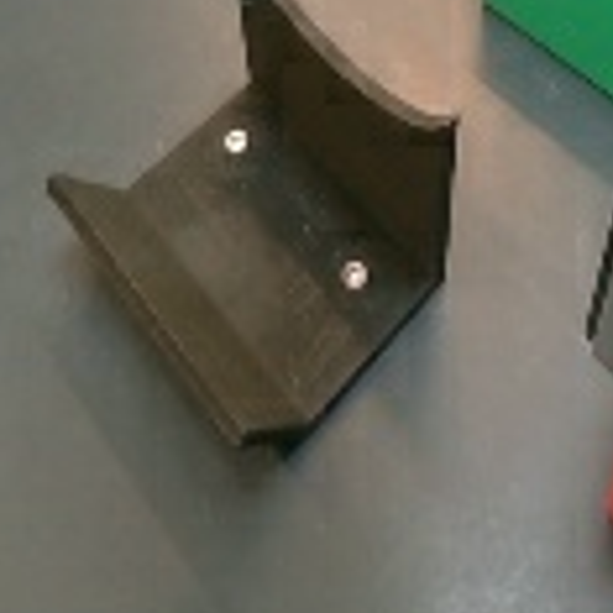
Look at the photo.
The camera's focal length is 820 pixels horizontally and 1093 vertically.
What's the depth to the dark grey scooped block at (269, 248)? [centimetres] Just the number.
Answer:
34.5
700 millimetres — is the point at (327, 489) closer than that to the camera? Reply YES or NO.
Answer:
YES.
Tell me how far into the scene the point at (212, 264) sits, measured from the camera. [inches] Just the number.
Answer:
13.5
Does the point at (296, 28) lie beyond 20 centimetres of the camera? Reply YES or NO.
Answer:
YES.
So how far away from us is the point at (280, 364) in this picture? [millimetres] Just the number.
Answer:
322
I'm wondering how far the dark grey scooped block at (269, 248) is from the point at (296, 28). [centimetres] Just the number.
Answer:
6.9
